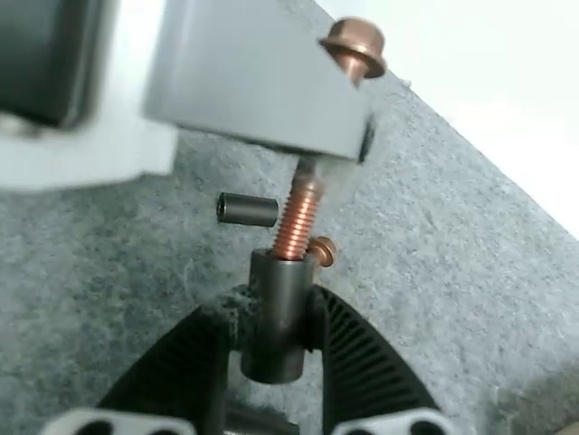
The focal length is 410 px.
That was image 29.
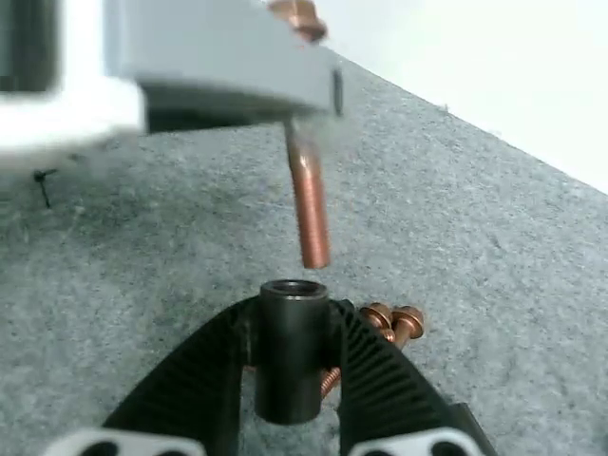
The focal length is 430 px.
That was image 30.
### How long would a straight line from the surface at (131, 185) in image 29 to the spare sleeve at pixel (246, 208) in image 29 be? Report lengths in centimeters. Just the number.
6.3

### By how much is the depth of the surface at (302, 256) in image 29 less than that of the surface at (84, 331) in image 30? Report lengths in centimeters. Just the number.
8.7

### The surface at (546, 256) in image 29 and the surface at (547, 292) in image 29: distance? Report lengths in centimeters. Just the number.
4.6

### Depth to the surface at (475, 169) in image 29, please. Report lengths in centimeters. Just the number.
40.1

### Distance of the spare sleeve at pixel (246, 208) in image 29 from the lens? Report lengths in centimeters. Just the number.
23.0

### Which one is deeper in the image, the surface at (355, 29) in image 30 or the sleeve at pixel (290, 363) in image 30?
surface at (355, 29) in image 30

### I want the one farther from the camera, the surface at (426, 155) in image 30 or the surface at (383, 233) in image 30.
surface at (426, 155) in image 30

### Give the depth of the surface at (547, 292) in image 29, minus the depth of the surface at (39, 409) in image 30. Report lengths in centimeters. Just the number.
14.9

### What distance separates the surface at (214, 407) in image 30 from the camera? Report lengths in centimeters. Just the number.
8.4

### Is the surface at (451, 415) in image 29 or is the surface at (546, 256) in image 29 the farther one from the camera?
surface at (546, 256) in image 29

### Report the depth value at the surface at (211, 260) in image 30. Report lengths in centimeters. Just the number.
24.8

